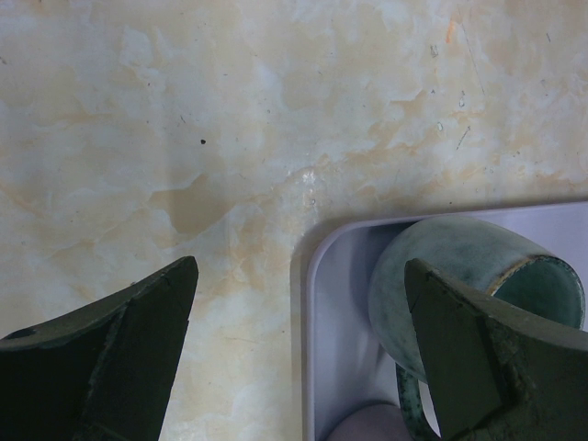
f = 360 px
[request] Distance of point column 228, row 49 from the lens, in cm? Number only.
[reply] 18.2
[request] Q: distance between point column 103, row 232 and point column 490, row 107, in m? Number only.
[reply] 0.257
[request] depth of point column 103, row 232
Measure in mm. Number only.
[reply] 175
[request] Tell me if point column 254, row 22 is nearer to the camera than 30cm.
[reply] Yes
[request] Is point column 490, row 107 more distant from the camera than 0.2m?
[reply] Yes
